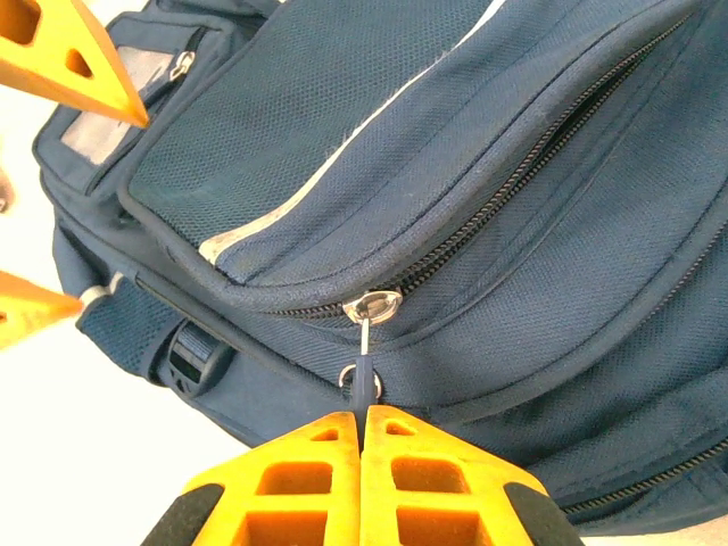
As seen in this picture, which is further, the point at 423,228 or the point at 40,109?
the point at 40,109

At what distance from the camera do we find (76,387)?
11.89 inches

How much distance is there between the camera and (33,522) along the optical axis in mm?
269

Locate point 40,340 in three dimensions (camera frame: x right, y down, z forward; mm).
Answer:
(-244, 53, 337)

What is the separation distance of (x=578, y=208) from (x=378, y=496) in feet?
0.330

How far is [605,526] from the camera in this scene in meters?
0.131

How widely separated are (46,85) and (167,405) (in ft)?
0.668

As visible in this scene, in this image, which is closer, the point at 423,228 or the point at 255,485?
the point at 255,485

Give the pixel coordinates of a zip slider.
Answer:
(373, 307)

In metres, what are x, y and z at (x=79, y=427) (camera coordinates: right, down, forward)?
(-0.182, 0.101, 0.286)

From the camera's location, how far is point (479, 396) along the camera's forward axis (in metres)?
0.122

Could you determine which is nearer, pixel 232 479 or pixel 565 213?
pixel 232 479

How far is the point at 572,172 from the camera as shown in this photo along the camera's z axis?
12.6cm

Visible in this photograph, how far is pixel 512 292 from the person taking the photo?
12.1 cm

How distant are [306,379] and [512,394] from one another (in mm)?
63

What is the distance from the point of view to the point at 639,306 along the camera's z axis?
11.9 centimetres

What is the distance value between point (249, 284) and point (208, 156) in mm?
56

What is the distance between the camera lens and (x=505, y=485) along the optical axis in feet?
0.208
